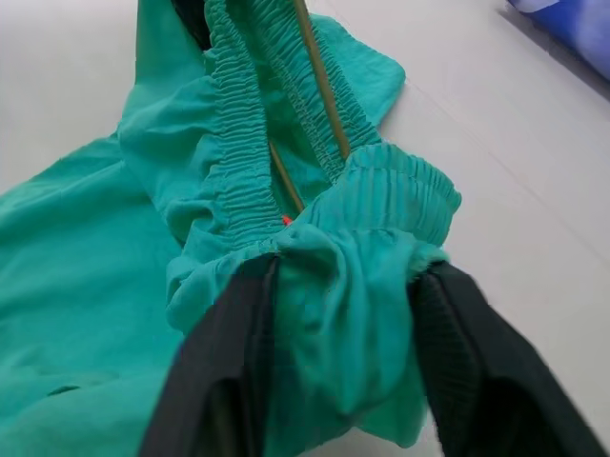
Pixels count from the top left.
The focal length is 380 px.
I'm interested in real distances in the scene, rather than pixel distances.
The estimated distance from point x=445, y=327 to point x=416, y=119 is 0.307 m.
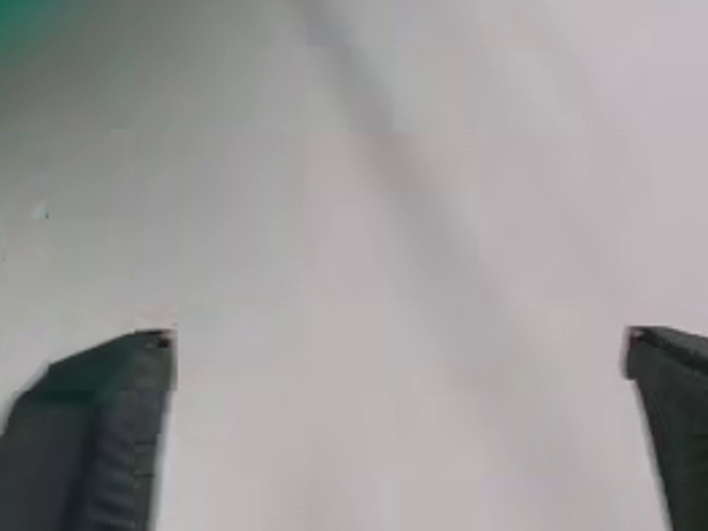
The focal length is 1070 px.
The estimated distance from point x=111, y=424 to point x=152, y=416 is 0.015 m.
